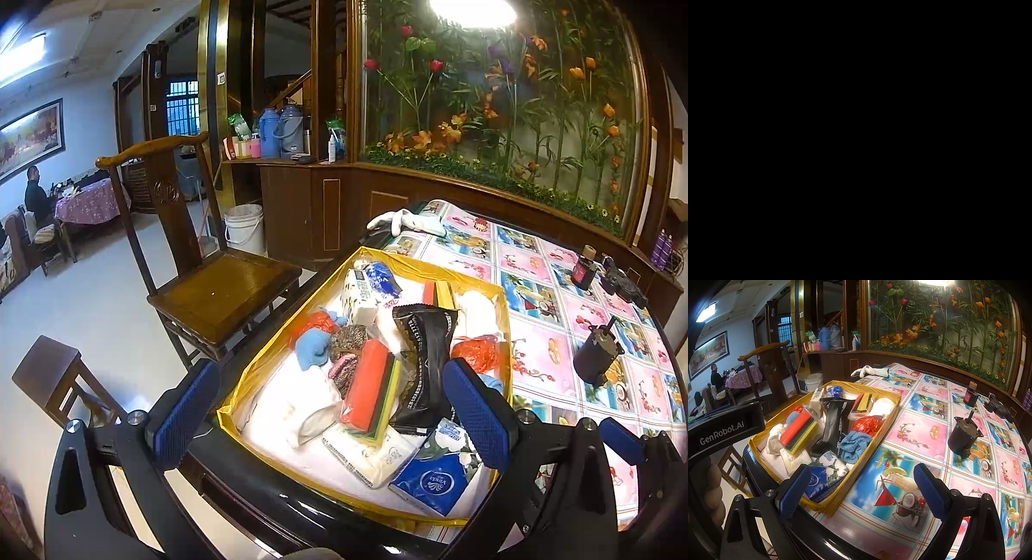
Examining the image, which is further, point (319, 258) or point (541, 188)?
point (319, 258)

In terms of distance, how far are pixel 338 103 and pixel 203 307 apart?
147.6 cm

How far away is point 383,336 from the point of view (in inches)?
10.83

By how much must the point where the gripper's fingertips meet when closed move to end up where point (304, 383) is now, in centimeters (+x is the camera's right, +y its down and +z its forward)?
(-2.0, 4.2, 6.1)

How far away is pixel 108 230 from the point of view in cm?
260.6

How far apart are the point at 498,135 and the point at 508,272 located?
3.525 ft

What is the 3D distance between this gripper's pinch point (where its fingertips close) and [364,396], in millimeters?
73

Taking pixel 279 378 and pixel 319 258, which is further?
pixel 319 258

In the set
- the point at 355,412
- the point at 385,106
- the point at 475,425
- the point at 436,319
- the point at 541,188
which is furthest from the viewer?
the point at 385,106

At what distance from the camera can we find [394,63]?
1.066m

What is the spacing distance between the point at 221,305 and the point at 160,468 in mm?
757

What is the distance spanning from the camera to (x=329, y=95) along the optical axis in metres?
1.384

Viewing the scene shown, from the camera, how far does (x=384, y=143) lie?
137.0 centimetres

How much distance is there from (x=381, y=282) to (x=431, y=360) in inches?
5.90

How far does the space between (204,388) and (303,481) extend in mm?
106

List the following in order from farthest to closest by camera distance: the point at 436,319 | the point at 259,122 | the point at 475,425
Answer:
1. the point at 259,122
2. the point at 436,319
3. the point at 475,425

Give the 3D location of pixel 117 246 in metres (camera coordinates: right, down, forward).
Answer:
(-2.447, -0.422, 2.299)

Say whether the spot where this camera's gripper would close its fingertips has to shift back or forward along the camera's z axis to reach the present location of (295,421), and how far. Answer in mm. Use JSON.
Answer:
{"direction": "forward", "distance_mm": 42}

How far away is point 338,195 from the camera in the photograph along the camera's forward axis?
1561 millimetres

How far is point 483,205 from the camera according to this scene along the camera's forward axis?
3.854 ft

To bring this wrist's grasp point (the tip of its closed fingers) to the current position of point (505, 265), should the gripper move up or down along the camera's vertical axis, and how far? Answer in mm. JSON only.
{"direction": "up", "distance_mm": 70}

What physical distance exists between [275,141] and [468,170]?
1.182 m

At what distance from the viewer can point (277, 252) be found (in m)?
1.902

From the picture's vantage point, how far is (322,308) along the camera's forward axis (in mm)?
304

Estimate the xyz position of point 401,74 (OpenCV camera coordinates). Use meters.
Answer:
(0.390, -1.144, 1.091)

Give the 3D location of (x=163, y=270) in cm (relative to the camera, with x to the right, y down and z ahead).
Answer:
(-136.2, -10.0, 186.2)

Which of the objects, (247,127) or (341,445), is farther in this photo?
(247,127)
